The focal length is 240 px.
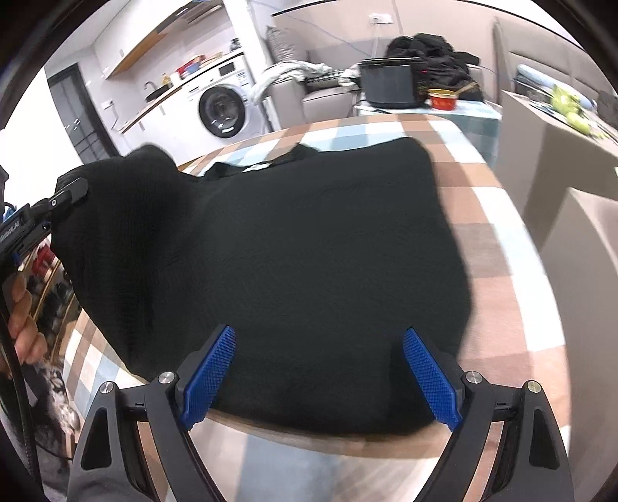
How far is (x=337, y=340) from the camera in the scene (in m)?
0.151

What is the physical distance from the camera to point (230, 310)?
7.26 inches

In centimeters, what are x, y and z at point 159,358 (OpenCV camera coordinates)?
(-14.6, 8.6, 16.9)

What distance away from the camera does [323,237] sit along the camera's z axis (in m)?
0.212

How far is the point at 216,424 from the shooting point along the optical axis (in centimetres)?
13.9

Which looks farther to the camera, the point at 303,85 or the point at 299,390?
the point at 303,85

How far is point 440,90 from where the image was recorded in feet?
2.318

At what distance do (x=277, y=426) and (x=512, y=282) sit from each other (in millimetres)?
213

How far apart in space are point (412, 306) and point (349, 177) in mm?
168

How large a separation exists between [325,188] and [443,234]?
13.6 cm

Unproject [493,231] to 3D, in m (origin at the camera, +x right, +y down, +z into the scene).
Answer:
(0.172, -0.033, 0.185)

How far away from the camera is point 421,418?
0.109 meters

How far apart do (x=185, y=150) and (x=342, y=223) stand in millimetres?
2674

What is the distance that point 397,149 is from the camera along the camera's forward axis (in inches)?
11.00

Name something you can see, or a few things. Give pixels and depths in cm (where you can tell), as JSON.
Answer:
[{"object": "black knit sweater", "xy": [309, 239], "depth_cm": 21.3}, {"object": "dark pot", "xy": [390, 83], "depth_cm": 71.8}, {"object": "grey cabinet", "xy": [556, 155]}, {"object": "washing machine", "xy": [222, 110], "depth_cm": 167.5}, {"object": "checked tablecloth", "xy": [498, 216], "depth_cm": 19.4}, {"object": "red bowl", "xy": [442, 101], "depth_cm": 69.3}]

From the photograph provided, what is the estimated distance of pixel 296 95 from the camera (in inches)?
53.39

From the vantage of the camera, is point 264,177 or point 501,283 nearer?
point 501,283

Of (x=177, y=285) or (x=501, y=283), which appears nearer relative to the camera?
(x=501, y=283)
